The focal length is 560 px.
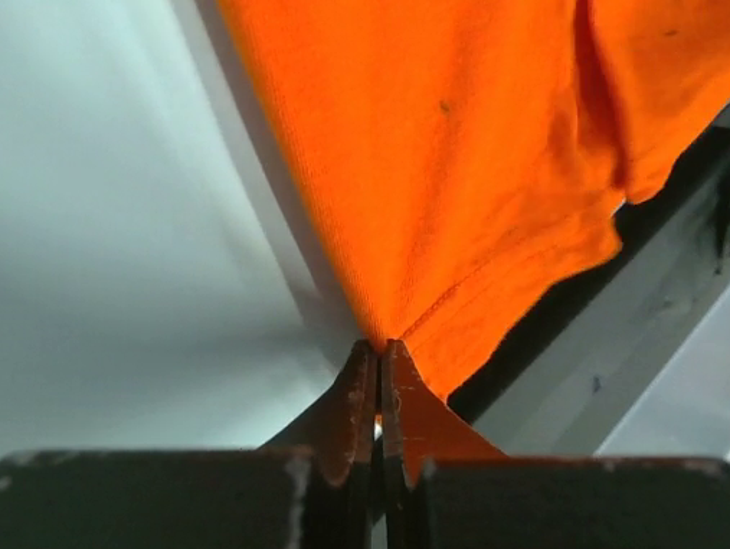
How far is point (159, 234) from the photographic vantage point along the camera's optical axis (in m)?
0.115

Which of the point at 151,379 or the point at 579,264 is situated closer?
the point at 151,379

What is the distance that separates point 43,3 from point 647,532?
0.105 m

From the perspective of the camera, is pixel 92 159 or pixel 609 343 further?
pixel 609 343

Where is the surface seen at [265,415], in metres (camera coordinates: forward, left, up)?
(0.157, 0.028, -0.039)

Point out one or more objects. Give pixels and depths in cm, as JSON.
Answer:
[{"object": "orange cloth", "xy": [497, 124], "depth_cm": 16.4}]

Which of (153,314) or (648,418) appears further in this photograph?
(648,418)

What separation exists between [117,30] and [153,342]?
2.54 inches

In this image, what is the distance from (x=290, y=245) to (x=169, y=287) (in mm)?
32

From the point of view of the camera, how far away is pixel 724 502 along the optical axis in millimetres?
32

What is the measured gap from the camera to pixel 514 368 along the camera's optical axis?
23.0cm

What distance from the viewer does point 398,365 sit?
12.2 cm

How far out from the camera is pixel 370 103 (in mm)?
137

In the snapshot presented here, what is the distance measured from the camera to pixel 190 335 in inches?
5.23

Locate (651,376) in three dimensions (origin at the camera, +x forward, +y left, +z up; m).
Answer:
(0.340, -0.178, -0.063)

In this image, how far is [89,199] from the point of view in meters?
0.104

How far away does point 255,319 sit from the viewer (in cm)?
14.3
